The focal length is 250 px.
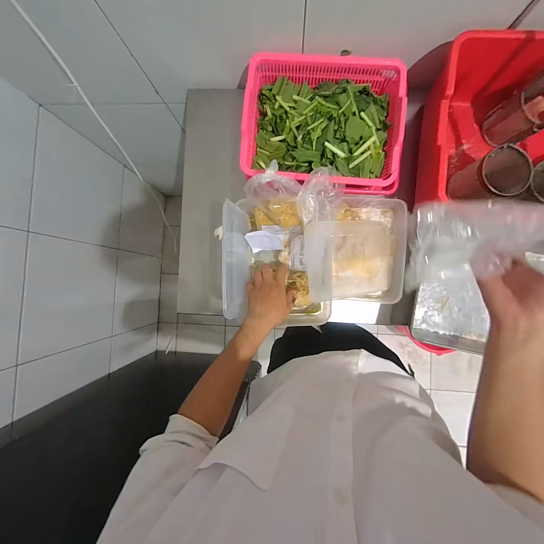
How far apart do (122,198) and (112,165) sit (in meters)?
0.141

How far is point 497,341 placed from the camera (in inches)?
14.31

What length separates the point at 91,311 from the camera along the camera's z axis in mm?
1062

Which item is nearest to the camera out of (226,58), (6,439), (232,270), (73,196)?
(232,270)

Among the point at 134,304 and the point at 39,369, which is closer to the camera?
the point at 39,369

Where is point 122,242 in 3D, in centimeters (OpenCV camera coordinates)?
(-70.2, -14.0, 116.5)

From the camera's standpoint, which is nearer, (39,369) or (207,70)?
(207,70)

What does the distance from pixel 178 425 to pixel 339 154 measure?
0.599 metres

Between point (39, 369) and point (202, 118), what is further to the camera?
point (39, 369)

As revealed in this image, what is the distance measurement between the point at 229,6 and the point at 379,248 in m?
0.658

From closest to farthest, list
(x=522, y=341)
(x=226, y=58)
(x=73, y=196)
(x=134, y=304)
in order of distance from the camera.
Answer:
(x=522, y=341) < (x=226, y=58) < (x=73, y=196) < (x=134, y=304)

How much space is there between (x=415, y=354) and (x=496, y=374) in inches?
46.73

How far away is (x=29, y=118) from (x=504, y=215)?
1.217 m

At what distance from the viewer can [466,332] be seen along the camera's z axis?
2.041ft

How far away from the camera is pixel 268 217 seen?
1.861ft

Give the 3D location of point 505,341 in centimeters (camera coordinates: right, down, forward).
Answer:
(33.6, 9.9, 35.5)

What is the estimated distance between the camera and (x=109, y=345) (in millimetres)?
1093

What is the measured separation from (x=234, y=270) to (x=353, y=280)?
0.950ft

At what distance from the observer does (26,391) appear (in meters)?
0.752

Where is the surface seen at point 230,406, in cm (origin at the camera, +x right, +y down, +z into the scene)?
(-7.4, 24.0, 44.0)

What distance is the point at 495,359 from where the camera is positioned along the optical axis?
0.361 metres

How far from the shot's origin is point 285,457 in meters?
0.270

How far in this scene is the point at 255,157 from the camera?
604mm
